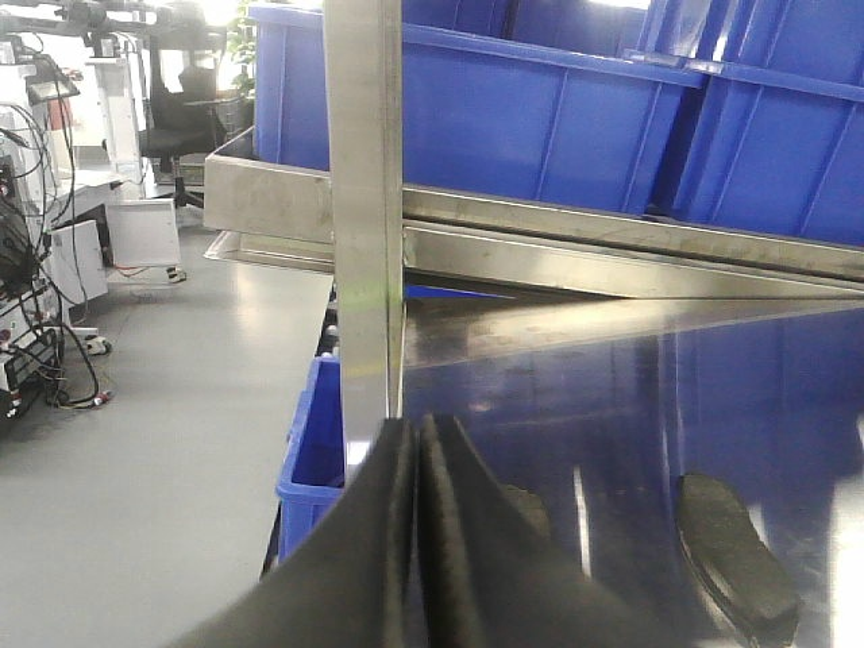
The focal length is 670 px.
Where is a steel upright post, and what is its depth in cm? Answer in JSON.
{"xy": [365, 203], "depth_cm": 60.2}
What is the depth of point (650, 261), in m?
0.65
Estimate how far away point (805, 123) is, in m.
0.68
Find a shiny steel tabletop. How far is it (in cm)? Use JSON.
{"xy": [608, 393], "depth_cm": 47.9}
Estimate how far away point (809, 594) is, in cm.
31.1
